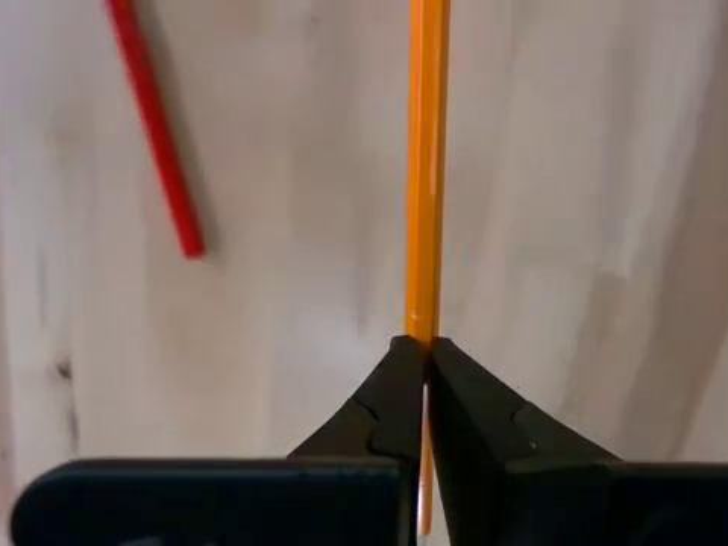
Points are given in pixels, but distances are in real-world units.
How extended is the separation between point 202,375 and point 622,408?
0.580 feet

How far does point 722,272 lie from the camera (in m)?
0.20

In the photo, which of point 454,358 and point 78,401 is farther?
point 78,401

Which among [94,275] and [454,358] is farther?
[94,275]

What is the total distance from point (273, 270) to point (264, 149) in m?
0.04

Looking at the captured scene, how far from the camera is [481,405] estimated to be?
0.237 ft

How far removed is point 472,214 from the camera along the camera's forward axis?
0.18 meters

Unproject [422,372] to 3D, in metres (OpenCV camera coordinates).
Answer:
(0.010, 0.018, 0.086)

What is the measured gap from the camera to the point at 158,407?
0.18m

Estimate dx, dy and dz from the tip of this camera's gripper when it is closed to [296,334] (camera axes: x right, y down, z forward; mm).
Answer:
(-40, 3, 73)

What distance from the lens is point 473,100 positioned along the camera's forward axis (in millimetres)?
164

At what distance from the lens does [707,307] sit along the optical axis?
0.655 ft

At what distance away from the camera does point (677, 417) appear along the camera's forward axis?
8.47 inches

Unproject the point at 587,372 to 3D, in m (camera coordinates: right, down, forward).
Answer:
(0.095, 0.042, 0.202)

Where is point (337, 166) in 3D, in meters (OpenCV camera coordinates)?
(-0.009, -0.036, 0.165)

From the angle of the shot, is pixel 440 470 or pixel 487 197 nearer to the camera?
pixel 440 470

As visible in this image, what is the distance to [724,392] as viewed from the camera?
21.4cm

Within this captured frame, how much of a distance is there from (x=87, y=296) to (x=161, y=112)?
0.07 meters

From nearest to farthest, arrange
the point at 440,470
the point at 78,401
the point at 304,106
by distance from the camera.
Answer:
the point at 440,470 → the point at 304,106 → the point at 78,401

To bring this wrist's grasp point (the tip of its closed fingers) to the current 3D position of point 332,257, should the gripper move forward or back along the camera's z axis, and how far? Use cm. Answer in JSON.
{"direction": "forward", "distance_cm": 6.6}

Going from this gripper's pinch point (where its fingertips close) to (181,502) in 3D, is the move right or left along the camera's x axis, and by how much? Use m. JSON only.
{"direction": "left", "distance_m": 0.029}

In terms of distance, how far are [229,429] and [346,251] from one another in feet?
0.27

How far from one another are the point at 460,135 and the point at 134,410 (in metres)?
0.15

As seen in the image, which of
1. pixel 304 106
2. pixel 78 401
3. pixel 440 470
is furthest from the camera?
pixel 78 401

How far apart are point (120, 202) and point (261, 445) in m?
0.10

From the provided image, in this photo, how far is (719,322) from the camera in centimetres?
20.2

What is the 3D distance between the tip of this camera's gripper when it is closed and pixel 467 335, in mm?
85
